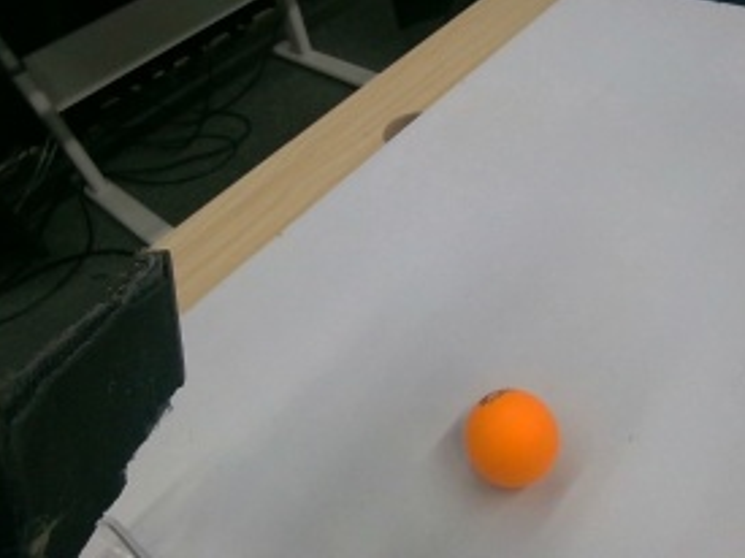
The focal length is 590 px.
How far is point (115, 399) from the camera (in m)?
0.071
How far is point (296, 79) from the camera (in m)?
1.845
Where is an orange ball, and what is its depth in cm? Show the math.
Pixel: (513, 426)
Edges: (513, 391), (513, 486)
Span in pixels = 486 − 391 = 95 px
Physical span ≈ 3.8 cm
Distance from the camera = focal length × physical span ÷ span in pixels = 590 × 3.8 ÷ 95 = 23.6 cm
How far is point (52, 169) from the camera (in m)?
1.701
